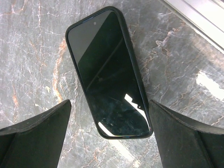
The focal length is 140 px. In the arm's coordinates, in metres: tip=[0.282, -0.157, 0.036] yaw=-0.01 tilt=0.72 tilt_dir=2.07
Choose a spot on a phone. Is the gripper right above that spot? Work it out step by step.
Phone: pixel (106, 72)
Where the gripper would land: (115, 98)
Gap right in the image ≈ -0.009 m
Gap up in the image ≈ 0.031 m
Image right, in the arm's axes = (cos(yaw), sin(yaw)) = (cos(-0.01), sin(-0.01)) = (1.000, -0.010)
Image up, in the arm's axes = (-sin(yaw), cos(yaw)) = (0.010, 1.000)
Move = gap right × image right + gap up × image up = -0.009 × (1.000, -0.010) + 0.031 × (0.010, 1.000) = (-0.009, 0.031) m
Goal = tip + move = (0.282, -0.157) + (-0.009, 0.031) = (0.273, -0.126) m
Distance to move = √((-0.009)² + 0.031²) = 0.032 m
Lined up (within 0.02 m)? 0.032 ≥ 0.02, so no
